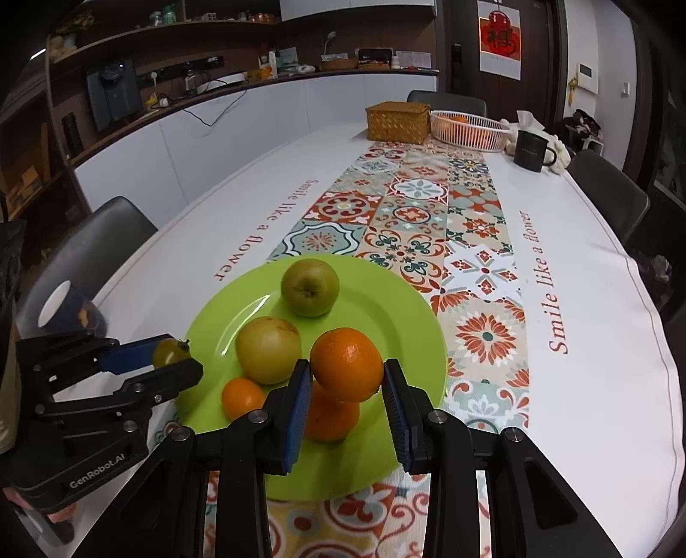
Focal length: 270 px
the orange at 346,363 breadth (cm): 2.8
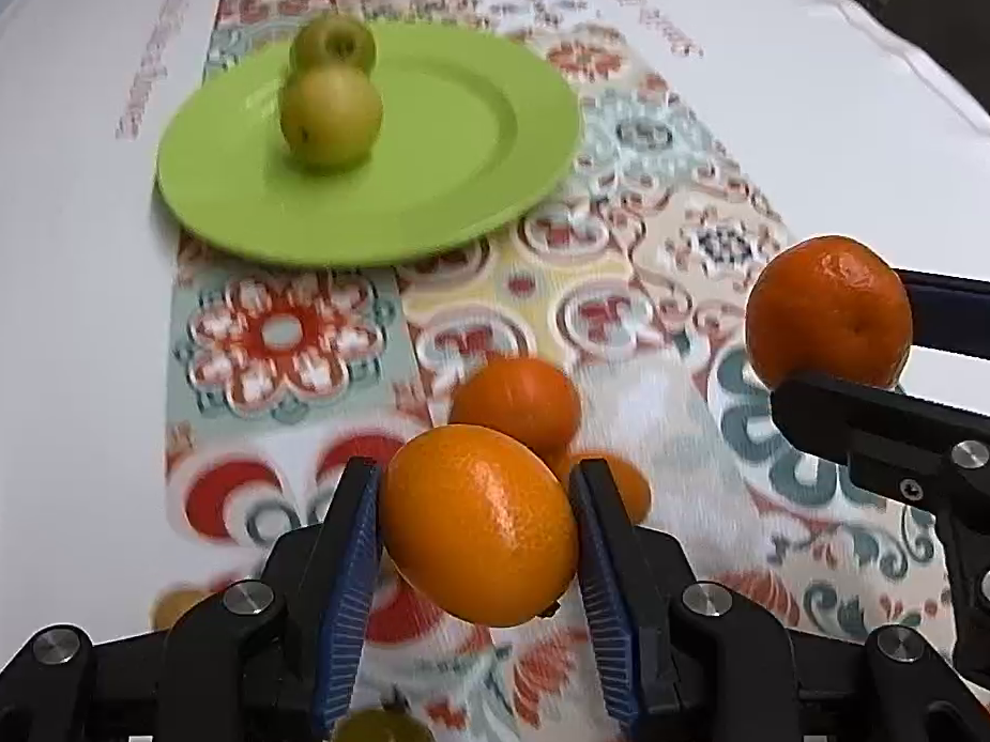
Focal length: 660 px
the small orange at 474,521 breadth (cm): 3.7
